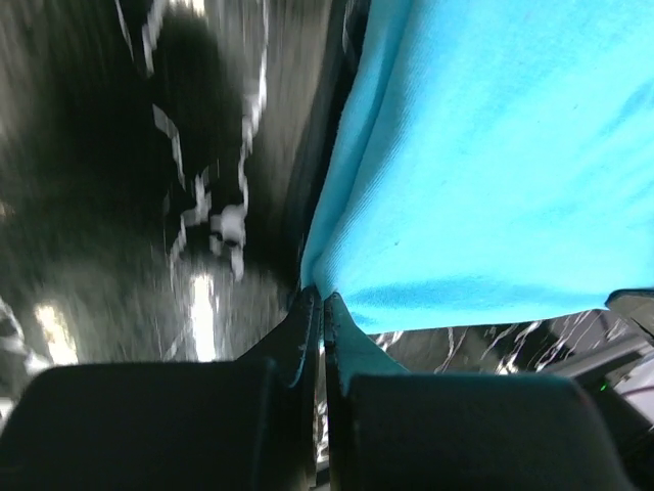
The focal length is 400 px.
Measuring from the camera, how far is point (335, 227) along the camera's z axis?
13.0cm

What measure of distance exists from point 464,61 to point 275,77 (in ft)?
0.177

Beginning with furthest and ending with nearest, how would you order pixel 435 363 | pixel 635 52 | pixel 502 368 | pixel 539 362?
pixel 539 362 > pixel 502 368 > pixel 435 363 > pixel 635 52

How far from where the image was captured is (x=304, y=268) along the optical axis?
0.137 m

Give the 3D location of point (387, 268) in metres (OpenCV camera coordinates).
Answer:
(0.023, 0.007, 0.152)

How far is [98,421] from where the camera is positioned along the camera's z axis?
1.21 inches

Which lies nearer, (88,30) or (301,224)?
(88,30)

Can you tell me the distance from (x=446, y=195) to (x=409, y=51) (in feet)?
0.177

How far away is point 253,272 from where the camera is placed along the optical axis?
0.137 meters

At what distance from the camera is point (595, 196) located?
175 mm

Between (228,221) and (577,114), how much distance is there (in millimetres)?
129

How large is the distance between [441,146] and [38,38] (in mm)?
105

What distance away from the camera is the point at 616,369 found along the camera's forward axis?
1.507ft

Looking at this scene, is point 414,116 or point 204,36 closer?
point 204,36

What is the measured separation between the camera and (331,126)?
4.56 inches

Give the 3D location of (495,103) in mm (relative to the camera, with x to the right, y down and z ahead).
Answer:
(53, -46, 126)

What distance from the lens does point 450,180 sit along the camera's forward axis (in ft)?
0.452

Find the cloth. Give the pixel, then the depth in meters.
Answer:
(492,154), 0.139 meters
